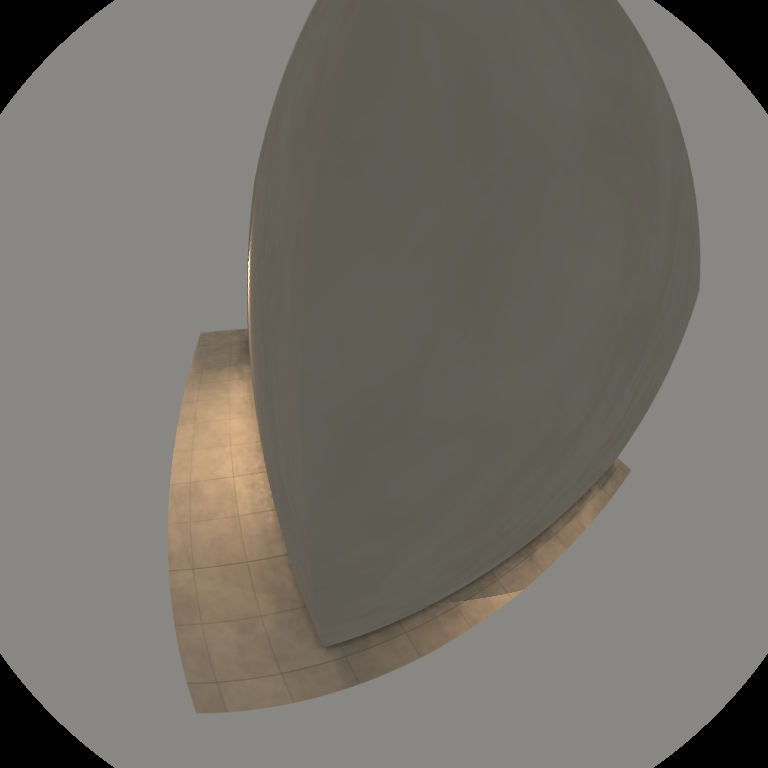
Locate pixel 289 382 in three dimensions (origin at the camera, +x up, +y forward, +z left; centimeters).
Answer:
(0.1, 24.6, 8.5)

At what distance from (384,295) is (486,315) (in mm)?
109

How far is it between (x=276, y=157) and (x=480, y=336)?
1.469 ft

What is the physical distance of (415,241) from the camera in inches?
6.93

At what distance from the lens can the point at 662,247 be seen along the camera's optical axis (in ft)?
1.353

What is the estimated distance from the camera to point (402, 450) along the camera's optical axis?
11.57 inches

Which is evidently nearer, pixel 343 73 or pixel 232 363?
pixel 343 73

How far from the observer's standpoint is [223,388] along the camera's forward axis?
10.113 ft

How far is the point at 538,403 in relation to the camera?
0.399m

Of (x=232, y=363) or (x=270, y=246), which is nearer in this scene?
(x=270, y=246)

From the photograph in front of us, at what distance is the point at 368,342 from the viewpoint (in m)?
0.204

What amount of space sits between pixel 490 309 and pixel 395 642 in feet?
6.210

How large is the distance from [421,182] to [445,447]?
0.919 ft

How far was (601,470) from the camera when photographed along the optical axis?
82.85 inches

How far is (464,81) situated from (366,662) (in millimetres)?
2068

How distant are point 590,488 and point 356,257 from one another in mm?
3623

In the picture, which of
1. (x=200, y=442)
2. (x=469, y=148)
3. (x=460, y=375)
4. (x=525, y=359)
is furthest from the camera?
(x=200, y=442)

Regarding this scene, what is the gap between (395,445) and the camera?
0.284 metres

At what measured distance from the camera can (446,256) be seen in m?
0.193

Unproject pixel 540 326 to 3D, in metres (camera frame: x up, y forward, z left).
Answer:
(0.068, 0.295, -0.185)

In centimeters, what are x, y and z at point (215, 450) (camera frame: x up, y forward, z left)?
(-61.9, 226.3, 156.8)

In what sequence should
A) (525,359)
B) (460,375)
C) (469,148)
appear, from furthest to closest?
1. (525,359)
2. (460,375)
3. (469,148)

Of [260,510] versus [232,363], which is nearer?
[260,510]
